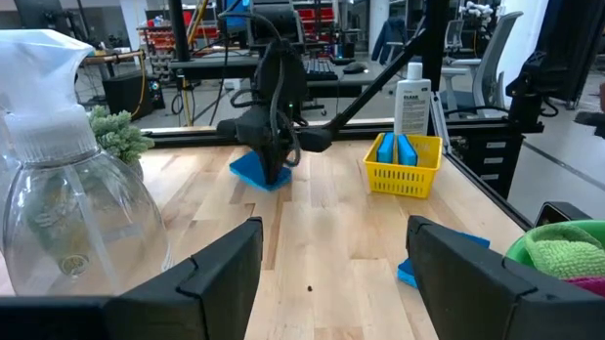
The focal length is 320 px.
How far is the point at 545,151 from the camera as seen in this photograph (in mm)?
3117

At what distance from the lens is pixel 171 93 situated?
17.296 feet

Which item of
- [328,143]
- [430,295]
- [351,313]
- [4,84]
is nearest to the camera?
[430,295]

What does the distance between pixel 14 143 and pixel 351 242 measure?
336 mm

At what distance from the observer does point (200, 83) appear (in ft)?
4.38

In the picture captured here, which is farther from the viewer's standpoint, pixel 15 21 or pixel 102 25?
pixel 102 25

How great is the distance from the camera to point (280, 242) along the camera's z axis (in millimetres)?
409

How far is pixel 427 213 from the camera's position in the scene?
45.4cm

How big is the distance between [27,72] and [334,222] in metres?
0.36

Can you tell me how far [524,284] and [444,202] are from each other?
17.82 inches

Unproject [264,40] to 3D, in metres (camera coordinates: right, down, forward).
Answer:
(-0.054, -0.184, 0.451)

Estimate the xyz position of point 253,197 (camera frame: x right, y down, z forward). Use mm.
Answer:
(-80, 46, 524)

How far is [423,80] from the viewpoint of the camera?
0.60 metres

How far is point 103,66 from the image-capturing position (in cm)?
492.3

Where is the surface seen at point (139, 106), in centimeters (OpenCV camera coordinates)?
(-226.4, -88.9, 442.0)

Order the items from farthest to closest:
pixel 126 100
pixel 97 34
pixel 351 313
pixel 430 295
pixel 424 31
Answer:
pixel 97 34, pixel 126 100, pixel 424 31, pixel 351 313, pixel 430 295

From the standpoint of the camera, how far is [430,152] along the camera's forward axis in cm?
57.2

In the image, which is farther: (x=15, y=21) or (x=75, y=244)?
(x=15, y=21)

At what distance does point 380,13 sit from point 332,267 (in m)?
5.74

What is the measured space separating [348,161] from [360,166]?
36 millimetres

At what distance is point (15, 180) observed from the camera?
0.527 feet

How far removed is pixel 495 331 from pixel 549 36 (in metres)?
0.84

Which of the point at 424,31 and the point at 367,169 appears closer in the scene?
the point at 367,169
